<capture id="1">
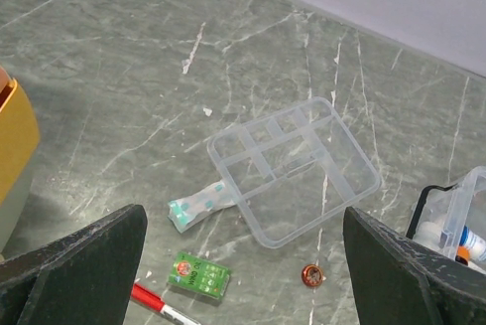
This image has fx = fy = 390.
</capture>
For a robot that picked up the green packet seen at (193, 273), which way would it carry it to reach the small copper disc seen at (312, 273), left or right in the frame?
Right.
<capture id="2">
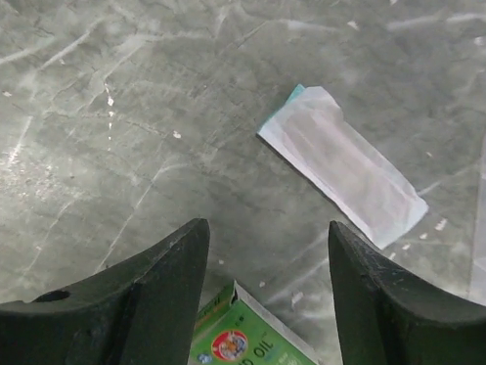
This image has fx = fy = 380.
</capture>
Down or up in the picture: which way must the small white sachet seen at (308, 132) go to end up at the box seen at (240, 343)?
Down.
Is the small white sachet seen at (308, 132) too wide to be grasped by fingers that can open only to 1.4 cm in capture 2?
Yes.
